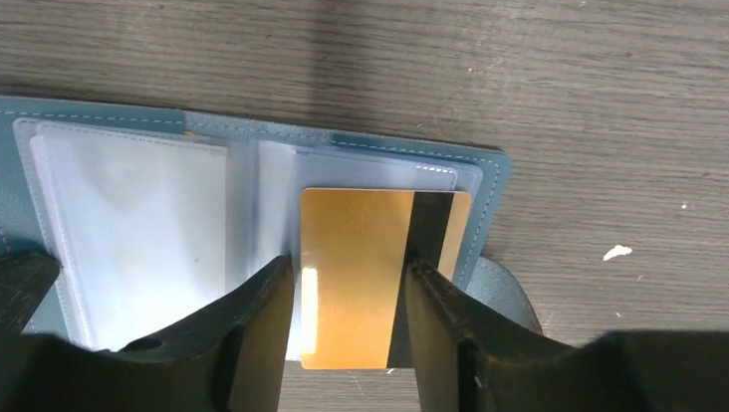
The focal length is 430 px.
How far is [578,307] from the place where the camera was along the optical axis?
18.1 centimetres

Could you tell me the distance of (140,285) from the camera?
0.14m

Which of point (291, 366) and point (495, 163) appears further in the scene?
point (291, 366)

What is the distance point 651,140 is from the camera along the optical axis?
14.0 centimetres

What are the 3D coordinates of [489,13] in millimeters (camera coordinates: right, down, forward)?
(33, -51, 115)

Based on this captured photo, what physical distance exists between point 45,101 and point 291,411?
6.64 inches

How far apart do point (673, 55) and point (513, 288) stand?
0.09m

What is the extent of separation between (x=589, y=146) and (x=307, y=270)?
0.10 m

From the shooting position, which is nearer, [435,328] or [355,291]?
[435,328]

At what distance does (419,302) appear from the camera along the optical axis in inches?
4.87

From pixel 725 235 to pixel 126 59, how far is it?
0.702ft

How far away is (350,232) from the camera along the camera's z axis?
0.14 m

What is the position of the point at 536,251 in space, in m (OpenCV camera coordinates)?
(0.065, 0.017, 0.162)

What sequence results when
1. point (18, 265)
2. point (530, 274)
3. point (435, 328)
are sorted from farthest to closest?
point (530, 274) > point (18, 265) > point (435, 328)

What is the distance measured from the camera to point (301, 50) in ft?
0.38

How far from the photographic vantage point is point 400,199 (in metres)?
0.14

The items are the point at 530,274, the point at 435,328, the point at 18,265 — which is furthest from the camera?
the point at 530,274

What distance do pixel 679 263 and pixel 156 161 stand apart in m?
0.20

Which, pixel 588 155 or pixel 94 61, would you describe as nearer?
pixel 94 61

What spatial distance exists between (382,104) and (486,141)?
35mm

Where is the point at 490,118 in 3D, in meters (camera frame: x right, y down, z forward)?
(0.038, -0.026, 0.132)

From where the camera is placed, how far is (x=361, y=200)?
13.5cm

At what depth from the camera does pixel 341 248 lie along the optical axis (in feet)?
0.47
